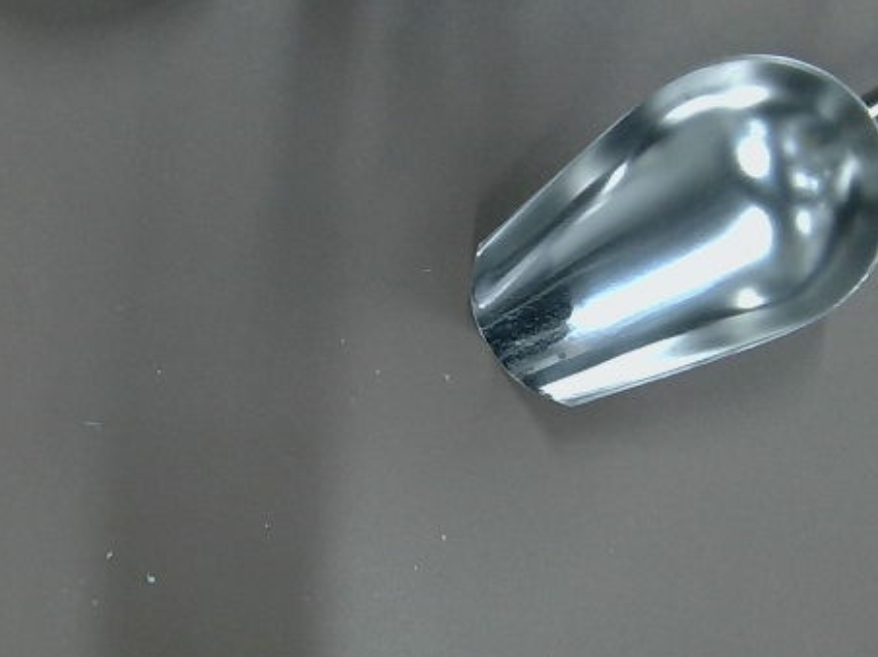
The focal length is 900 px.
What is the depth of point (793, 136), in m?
0.31
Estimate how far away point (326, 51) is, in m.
0.36
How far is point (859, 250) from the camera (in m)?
0.31
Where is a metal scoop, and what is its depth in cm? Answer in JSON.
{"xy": [729, 210], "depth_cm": 32.0}
